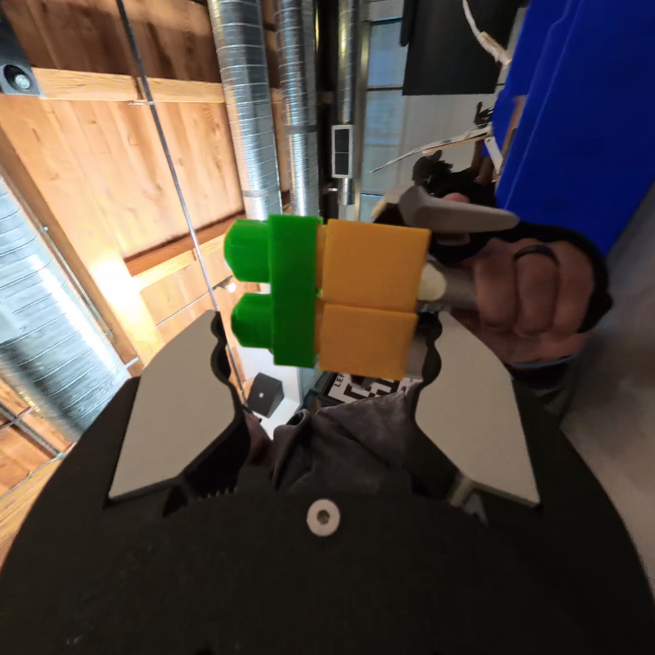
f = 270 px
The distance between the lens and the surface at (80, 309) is 4.9ft.
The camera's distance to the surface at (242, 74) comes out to 7.6ft.
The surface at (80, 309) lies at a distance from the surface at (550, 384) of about 6.6ft.
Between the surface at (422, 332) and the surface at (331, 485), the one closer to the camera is the surface at (422, 332).
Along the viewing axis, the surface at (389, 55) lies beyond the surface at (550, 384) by 12.3ft.
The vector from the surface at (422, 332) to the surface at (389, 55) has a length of 18.3ft.
